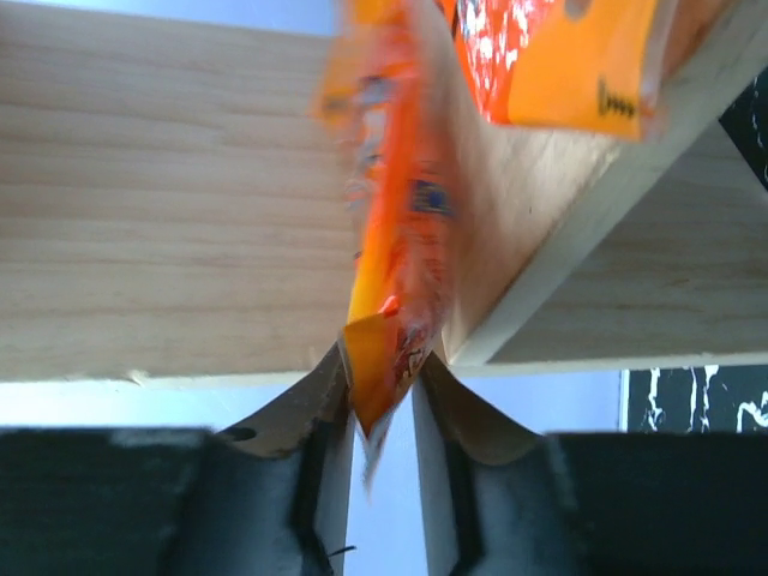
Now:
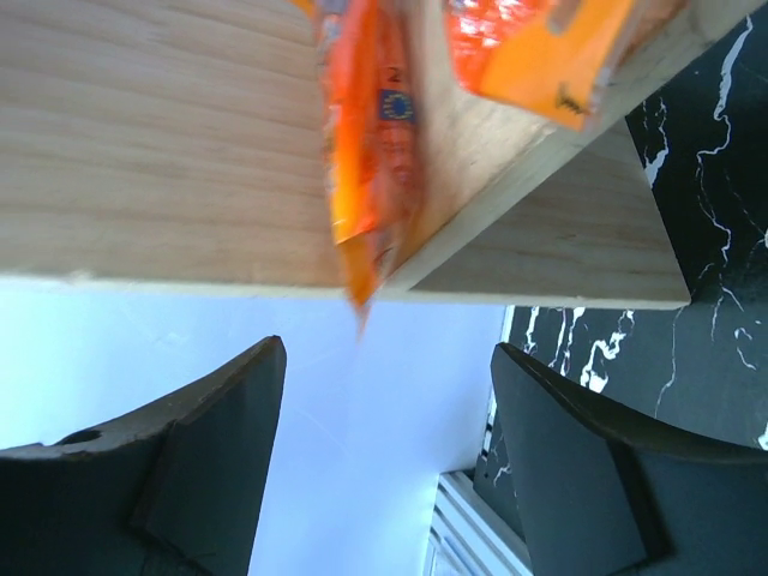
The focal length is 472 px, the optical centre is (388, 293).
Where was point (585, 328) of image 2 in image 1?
[723, 388]
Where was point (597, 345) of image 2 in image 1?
[743, 408]
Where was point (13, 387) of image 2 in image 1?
hidden
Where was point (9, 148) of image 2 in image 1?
[84, 258]
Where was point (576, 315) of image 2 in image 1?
[709, 373]
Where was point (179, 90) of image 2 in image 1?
[237, 184]
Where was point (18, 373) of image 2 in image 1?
hidden
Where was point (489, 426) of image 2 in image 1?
hidden
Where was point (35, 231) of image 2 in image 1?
[99, 333]
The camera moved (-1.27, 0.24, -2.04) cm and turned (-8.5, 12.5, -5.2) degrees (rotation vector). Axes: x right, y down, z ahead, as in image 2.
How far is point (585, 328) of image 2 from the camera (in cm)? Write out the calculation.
Same point in image 1: (723, 388)
Lens distortion: small
Without the rotation = (723, 388) rotated by (8.5, -12.5, 5.2) degrees = (577, 332)
Shift in x = 577 - 585 = -8 px, too small to triangulate
Estimated depth ≈ 36.3 cm
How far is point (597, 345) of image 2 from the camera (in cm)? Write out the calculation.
Same point in image 1: (743, 408)
Lens distortion: small
Without the rotation = (743, 408) rotated by (8.5, -12.5, 5.2) degrees = (589, 349)
Shift in x = 589 - 597 = -8 px, too small to triangulate
Estimated depth ≈ 35.2 cm
